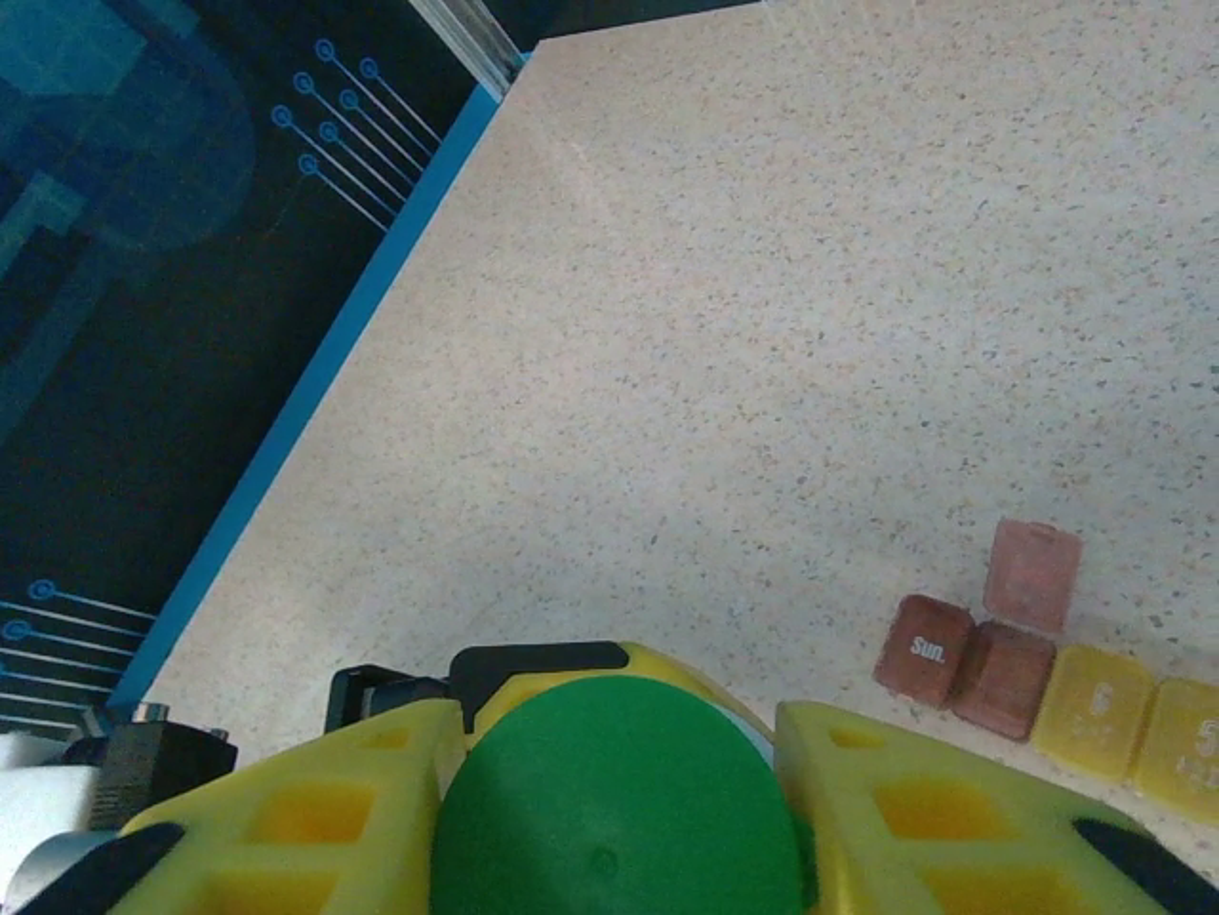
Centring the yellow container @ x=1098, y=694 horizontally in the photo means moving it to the left.
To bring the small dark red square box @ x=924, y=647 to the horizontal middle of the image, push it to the left.
